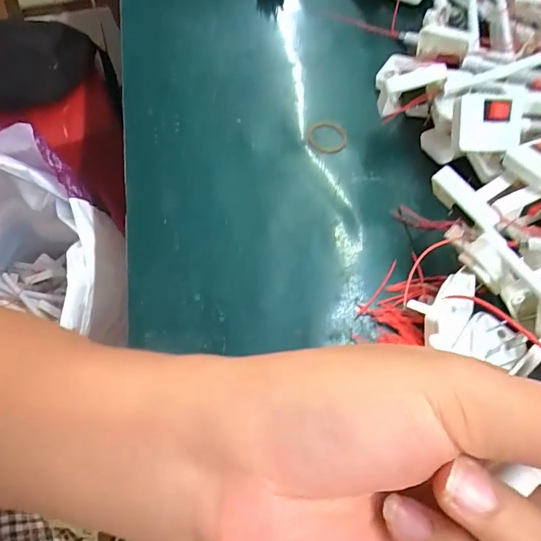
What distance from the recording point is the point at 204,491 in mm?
118

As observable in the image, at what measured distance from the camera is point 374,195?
1.133 ft

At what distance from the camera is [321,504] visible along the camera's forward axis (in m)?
0.116

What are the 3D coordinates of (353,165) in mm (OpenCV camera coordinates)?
(66, -84, 361)

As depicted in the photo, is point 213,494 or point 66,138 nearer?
point 213,494

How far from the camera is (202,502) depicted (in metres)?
0.117

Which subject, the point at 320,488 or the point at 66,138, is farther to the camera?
the point at 66,138

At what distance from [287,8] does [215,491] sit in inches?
19.52

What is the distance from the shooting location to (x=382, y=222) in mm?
338

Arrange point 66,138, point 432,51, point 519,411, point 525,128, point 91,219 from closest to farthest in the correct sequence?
point 519,411
point 525,128
point 432,51
point 91,219
point 66,138

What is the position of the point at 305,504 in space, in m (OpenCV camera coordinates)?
(0.009, 0.059, 0.114)

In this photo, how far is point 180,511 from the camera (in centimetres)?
12.1

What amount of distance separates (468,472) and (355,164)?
28.4 centimetres

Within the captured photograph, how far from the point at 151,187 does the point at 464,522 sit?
14.03 inches

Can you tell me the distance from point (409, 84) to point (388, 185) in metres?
0.074

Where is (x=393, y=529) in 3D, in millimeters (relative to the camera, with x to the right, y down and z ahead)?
(33, 69, 121)

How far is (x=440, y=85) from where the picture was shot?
34.2 cm

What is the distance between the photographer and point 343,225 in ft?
1.102

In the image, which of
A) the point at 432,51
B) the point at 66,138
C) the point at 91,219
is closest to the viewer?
the point at 432,51

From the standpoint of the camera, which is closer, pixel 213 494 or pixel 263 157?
pixel 213 494

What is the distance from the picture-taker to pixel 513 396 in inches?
4.31

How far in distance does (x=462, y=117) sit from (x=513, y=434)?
25.9 centimetres

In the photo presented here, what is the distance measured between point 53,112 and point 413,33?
0.494 meters
